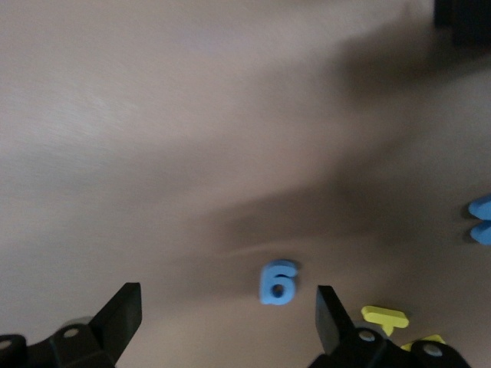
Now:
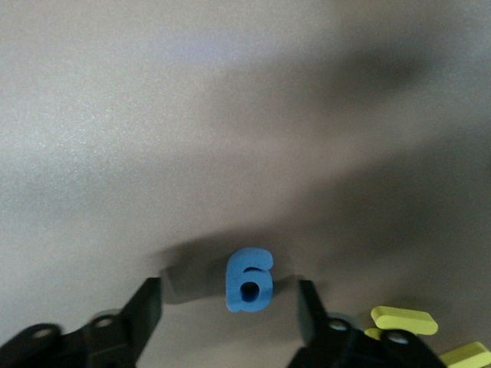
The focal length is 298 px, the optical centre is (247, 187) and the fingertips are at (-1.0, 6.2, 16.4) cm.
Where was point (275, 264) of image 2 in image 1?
[297, 272]
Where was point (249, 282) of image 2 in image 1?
[278, 284]
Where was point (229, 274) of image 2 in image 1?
[264, 279]
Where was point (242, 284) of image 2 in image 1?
[272, 285]
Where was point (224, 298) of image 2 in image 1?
[257, 293]
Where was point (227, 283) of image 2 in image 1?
[261, 284]
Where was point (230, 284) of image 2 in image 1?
[264, 285]
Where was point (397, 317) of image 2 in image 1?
[381, 314]
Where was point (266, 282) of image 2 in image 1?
[290, 285]
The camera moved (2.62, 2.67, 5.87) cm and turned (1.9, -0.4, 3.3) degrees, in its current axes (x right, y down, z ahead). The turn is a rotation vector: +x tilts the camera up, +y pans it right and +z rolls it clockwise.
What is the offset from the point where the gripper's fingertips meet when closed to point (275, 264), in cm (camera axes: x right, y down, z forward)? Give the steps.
In image 1: (297, 272)
Lens distortion: small
Corrected for the turn = (297, 272) rotated by (-1.9, 0.4, -3.3) degrees = (305, 280)
Disparity in x = 305 − 275 = 30 px
Pixels from centre = 305 − 247 = 58 px
Depth = (focal length × move right − pixels from centre × move ahead) / disparity = (298 × 2.62 − 58 × 5.87) / 30 = (780.76 − 340.46) / 30 = 440.3 / 30 = 14.7 cm
Right of the camera = (x − centre x) × depth / focal length = (275 − 247) × 14.7 / 298 = 1.4 cm
Down from the camera = (y − centre y) × depth / focal length = (264 − 187) × 14.7 / 298 = 3.8 cm
Offset = (right, down, depth) − fingertips = (1.4, 3.8, 14.7) − (-1.0, 6.2, 16.4) = (2.4, -2.4, -1.7) cm
Between the fingers? no
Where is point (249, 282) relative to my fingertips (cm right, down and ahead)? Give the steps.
In image 1: (278, 284)
Lens distortion: small
Corrected for the turn = (278, 284) rotated by (-1.9, 0.4, -3.3) degrees = (286, 293)
Disparity in x = 286 − 249 = 37 px
Pixels from centre = 286 − 247 = 39 px
Depth = (focal length × move right − pixels from centre × move ahead) / disparity = (298 × 2.62 − 39 × 5.87) / 37 = (780.76 − 228.93) / 37 = 551.83 / 37 = 14.9 cm
Right of the camera = (x − centre x) × depth / focal length = (249 − 247) × 14.9 / 298 = 0.1 cm
Down from the camera = (y − centre y) × depth / focal length = (282 − 187) × 14.9 / 298 = 4.8 cm
Offset = (right, down, depth) − fingertips = (0.1, 4.8, 14.9) − (-1.0, 6.2, 16.4) = (1.1, -1.4, -1.5) cm
Between the fingers? maybe
